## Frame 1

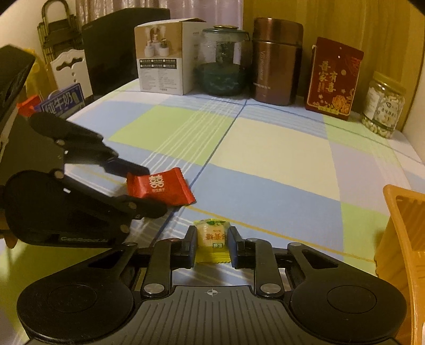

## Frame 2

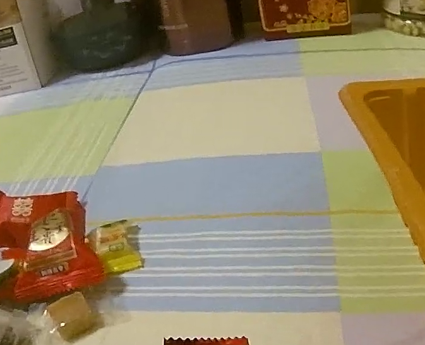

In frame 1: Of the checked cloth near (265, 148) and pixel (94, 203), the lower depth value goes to pixel (94, 203).
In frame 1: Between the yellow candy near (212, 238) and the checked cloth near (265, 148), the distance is 17.8 centimeters.
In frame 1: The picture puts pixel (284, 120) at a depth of 33.6 centimeters.
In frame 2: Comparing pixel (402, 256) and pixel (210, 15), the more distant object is pixel (210, 15).
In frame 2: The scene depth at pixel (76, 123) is 45.4 centimeters.
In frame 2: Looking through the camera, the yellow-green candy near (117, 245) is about 26.5 centimeters away.
